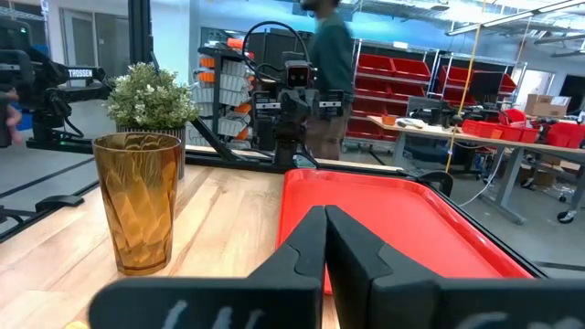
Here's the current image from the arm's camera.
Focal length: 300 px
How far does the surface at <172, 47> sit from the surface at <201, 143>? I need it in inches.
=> 162.3in
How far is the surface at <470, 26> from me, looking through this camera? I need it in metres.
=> 4.657m
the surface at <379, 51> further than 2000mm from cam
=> yes
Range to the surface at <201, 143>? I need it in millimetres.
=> 835mm
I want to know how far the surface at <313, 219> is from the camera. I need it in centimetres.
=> 9.1cm
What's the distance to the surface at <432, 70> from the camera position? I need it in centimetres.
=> 431.1cm
